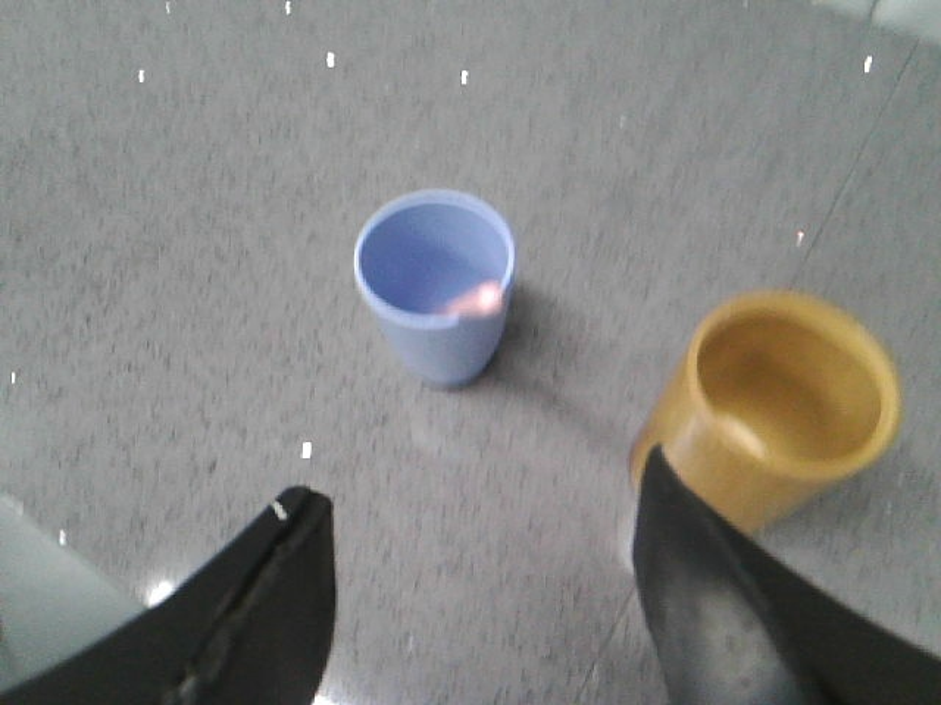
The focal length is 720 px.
How far must the arm move sideways so the gripper is aligned with the blue cup? 23mm left
Still short of the blue cup after the jaws advance 660mm straight ahead? Write 1 for yes and 0 for no. 0
